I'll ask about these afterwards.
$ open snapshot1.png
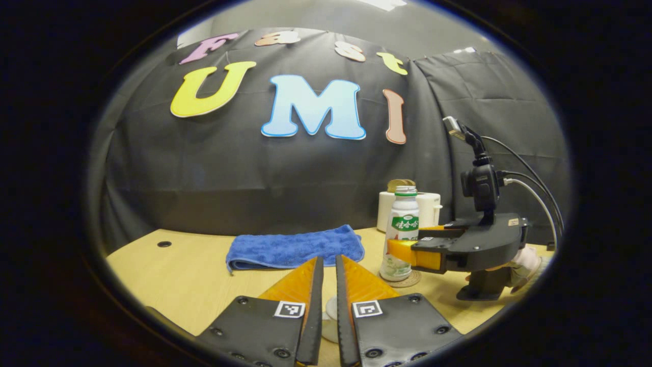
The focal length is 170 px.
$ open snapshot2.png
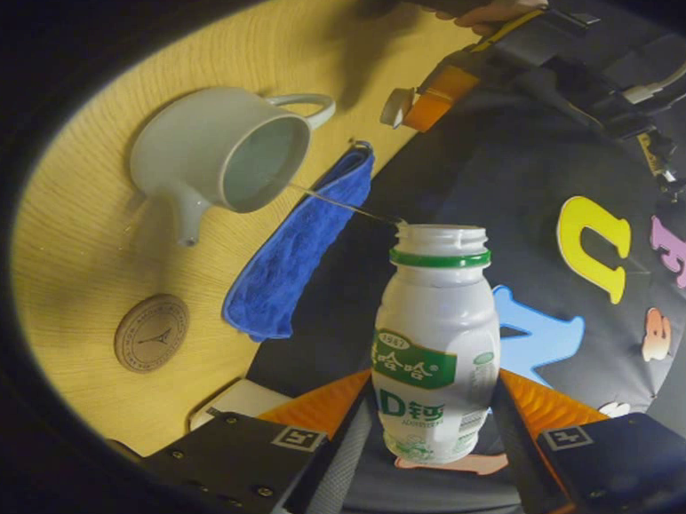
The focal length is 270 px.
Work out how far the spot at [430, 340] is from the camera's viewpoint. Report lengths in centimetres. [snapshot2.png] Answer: About 9.0 centimeters
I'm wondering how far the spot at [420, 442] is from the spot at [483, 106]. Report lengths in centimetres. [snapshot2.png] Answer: About 80.0 centimeters
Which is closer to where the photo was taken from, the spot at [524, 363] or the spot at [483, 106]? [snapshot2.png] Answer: The spot at [524, 363]
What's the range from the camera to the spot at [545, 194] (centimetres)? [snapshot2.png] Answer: About 48.0 centimeters
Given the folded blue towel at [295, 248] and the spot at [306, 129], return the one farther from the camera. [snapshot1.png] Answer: The spot at [306, 129]
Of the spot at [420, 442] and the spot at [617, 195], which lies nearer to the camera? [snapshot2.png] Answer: The spot at [420, 442]
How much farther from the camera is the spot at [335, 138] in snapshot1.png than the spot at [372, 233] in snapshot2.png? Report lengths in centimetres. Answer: 8.5 centimeters
